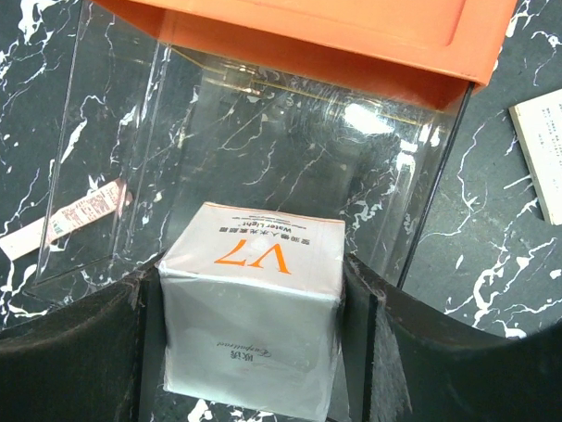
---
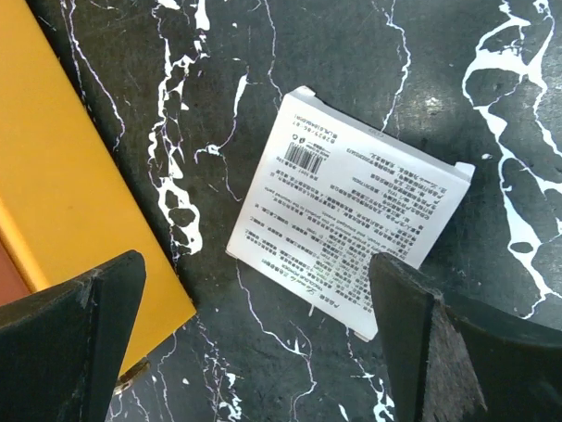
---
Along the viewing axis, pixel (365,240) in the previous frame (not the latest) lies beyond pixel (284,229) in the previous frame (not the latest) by 148 millimeters.
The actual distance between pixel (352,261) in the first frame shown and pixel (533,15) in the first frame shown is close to 227 millimeters.
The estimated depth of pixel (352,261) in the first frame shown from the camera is 132 millimeters.
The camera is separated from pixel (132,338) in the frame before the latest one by 99 millimeters.
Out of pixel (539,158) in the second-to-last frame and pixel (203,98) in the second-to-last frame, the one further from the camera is pixel (203,98) in the second-to-last frame.
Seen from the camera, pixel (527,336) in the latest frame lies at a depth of 71 millimeters.
